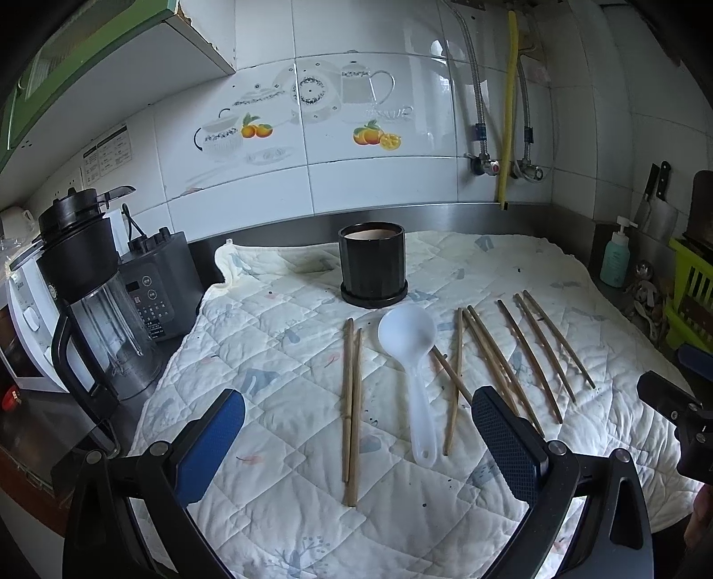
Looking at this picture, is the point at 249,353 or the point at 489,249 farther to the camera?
the point at 489,249

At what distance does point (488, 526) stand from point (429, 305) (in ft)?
1.068

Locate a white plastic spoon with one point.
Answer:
(412,356)

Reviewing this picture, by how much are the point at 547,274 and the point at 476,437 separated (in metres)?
0.424

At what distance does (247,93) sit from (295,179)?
22.7 centimetres

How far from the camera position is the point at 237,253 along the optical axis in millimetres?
532

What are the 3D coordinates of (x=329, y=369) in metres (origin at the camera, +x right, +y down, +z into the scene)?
(-0.033, 0.071, 0.321)

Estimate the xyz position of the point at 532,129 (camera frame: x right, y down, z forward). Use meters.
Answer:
(0.414, -0.427, 0.444)

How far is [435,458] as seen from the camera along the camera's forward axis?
0.684 feet

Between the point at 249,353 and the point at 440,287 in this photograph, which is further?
the point at 440,287

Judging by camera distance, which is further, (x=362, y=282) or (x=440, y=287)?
(x=440, y=287)

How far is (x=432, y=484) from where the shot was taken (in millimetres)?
188

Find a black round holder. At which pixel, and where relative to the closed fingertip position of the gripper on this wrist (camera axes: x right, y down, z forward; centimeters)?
(373, 263), offset (2.4, -10.3, 26.6)

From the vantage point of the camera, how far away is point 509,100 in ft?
1.316

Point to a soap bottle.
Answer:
(615, 258)

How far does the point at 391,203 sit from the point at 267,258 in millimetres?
294

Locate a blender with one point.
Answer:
(89, 294)

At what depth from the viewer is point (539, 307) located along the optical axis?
368mm

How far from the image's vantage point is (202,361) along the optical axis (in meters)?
0.343

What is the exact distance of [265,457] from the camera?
22.2 cm

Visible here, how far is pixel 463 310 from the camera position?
390 mm

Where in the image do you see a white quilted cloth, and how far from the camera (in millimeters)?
[285,356], 345 millimeters
